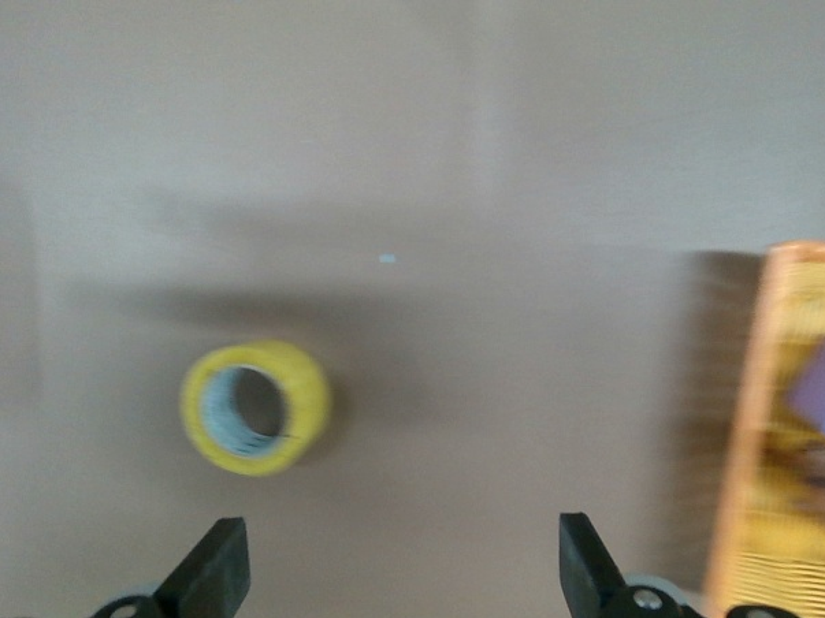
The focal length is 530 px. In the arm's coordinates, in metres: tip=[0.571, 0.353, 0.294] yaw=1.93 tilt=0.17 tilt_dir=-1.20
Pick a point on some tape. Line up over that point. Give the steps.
Tape: at (229, 443)
Where the gripper would land: (482, 359)
Error right in the picture ≈ -0.219 m
Error up in the picture ≈ -0.072 m
Picture right, in the arm's axes = (cos(yaw), sin(yaw)) = (cos(1.93), sin(1.93)) = (-0.352, 0.936)
Picture up, in the arm's axes = (-sin(yaw), cos(yaw)) = (-0.936, -0.352)
Move = error right · picture right + error up · picture up = -0.219 · (-0.352, 0.936) + (-0.072) · (-0.936, -0.352) = (0.144, -0.180) m
Target = tip + move = (0.571, 0.353) + (0.144, -0.180) = (0.715, 0.173) m
Distance to move = √(0.144² + (-0.180)²) = 0.231 m
Already lined up (within 0.02 m)? 0.231 ≥ 0.02, so no
